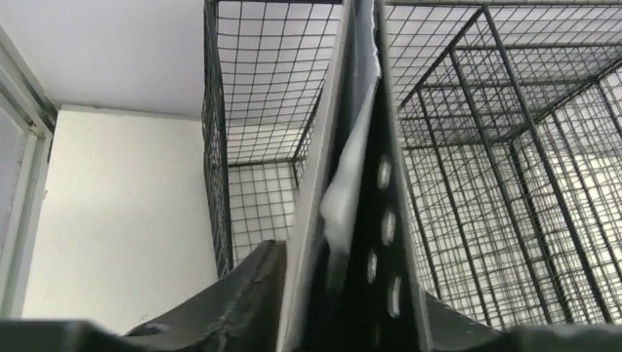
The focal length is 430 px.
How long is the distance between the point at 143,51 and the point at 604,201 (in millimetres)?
614

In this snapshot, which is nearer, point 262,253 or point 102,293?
point 262,253

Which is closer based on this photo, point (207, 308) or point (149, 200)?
point (207, 308)

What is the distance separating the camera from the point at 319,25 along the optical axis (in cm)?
34.4

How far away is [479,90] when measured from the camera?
0.433 meters

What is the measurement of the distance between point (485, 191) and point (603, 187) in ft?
0.679

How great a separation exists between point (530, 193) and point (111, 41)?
508 mm

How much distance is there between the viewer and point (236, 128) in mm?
483

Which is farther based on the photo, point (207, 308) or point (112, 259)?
point (112, 259)

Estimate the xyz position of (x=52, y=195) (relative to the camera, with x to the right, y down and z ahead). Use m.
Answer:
(-0.256, 0.020, 0.423)

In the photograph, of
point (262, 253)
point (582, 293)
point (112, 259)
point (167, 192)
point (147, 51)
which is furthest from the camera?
point (582, 293)

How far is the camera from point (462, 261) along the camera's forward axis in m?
0.493

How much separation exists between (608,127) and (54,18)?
23.49 inches

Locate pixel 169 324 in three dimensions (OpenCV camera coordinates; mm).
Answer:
(-25, 27, 76)

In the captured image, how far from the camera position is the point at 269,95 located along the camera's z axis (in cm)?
43.1

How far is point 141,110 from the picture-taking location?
0.470 m

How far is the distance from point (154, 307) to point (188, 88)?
21.8 centimetres

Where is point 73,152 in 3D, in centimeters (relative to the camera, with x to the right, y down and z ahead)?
(-24.3, -2.4, 44.0)

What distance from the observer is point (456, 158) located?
0.551 metres

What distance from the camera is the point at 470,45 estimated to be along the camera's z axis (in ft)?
1.113

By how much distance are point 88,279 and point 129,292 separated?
0.040 metres

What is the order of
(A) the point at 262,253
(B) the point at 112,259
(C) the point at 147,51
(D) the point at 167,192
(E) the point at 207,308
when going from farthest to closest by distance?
1. (D) the point at 167,192
2. (B) the point at 112,259
3. (C) the point at 147,51
4. (A) the point at 262,253
5. (E) the point at 207,308

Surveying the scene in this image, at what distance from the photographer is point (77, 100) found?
45.3cm
